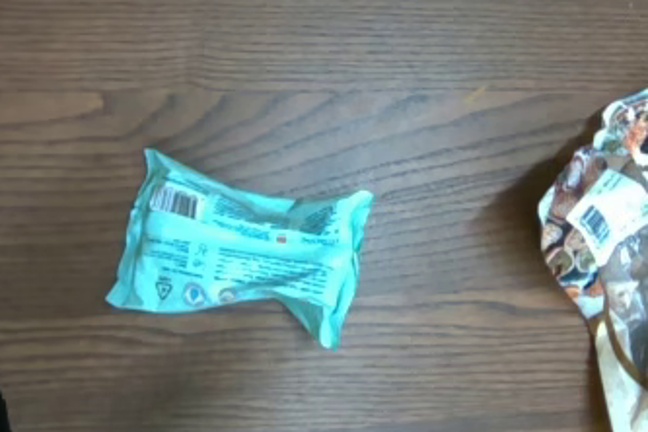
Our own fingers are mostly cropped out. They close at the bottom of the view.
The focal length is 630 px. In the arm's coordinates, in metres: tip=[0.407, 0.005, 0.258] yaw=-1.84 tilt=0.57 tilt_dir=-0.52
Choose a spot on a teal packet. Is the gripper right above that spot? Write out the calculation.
Teal packet: at (226, 246)
Going straight down, the gripper lands at: (256, 299)
Gap right in the image: about -0.016 m
Gap up in the image: about 0.027 m
Image right, in the arm's axes = (cos(yaw), sin(yaw)) = (cos(-1.84), sin(-1.84)) = (-0.266, -0.964)
Image up, in the arm's axes = (-sin(yaw), cos(yaw)) = (0.964, -0.266)
Move = gap right * image right + gap up * image up = -0.016 * (-0.266, -0.964) + 0.027 * (0.964, -0.266) = (0.030, 0.008) m
New position = tip + move = (0.407, 0.005) + (0.030, 0.008) = (0.437, 0.013) m
Length of the move = sqrt(0.030^2 + 0.008^2) = 0.031 m
Lined up (within 0.02 m)? 0.031 >= 0.02, so no
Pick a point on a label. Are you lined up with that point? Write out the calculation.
Label: at (615, 209)
Going straight down, the gripper lands at: (256, 299)
Gap right in the image: about 0.203 m
Gap up in the image: about 0.051 m
Image right, in the arm's axes = (cos(yaw), sin(yaw)) = (cos(-1.84), sin(-1.84)) = (-0.266, -0.964)
Image up, in the arm's axes = (-sin(yaw), cos(yaw)) = (0.964, -0.266)
Move = gap right * image right + gap up * image up = 0.203 * (-0.266, -0.964) + 0.051 * (0.964, -0.266) = (-0.005, -0.209) m
New position = tip + move = (0.407, 0.005) + (-0.005, -0.209) = (0.402, -0.204) m
Length of the move = sqrt((-0.005)^2 + (-0.209)^2) = 0.209 m
Lined up (within 0.02 m)? 0.209 >= 0.02, so no
